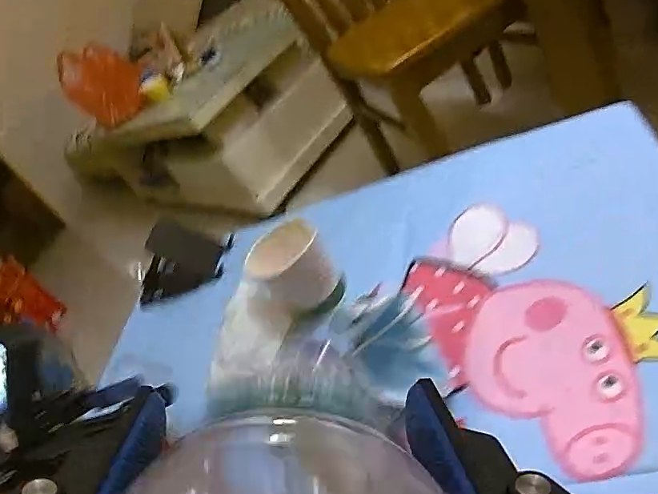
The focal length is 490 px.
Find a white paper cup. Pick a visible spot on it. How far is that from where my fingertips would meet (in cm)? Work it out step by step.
Where the fingertips would meet: at (287, 400), depth ≈ 12.9 cm
White paper cup: at (290, 264), depth ≈ 37.6 cm
Forward = object depth − fingertip depth = 37.6 − 12.9 = 24.7 cm
Right of the fingertips ≈ 0.5 cm
Down from the fingertips ≈ -3.7 cm
Straight-line distance = √(forward² + right² + down²) = √(24.7² + 0.5² + (-3.7)²) = 25.0 cm
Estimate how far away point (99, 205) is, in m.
3.133
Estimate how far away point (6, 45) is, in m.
2.789
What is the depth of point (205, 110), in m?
1.349
